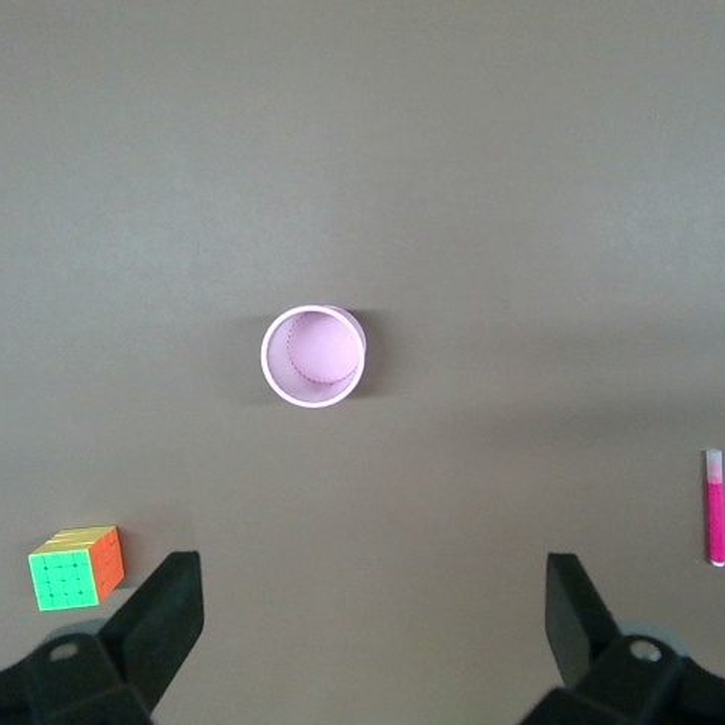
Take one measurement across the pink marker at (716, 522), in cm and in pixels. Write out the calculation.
True size ≈ 13.2 cm
Edge pixels: (714, 449), (718, 565)
Apparent size = √((718 - 714)² + (565 - 449)²) = 116 px
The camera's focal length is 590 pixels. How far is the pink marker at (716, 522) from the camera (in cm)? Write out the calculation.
Distance from the camera = focal length · true size / apparent size = 590 · 13.2 / 116 = 67.1 cm
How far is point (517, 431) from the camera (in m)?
0.624
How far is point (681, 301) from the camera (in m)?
0.612
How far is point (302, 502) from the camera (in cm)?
62.7
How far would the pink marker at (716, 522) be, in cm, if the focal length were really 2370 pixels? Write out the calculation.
Distance from the camera = focal length · true size / apparent size = 2370 · 13.2 / 116 = 269.7 cm
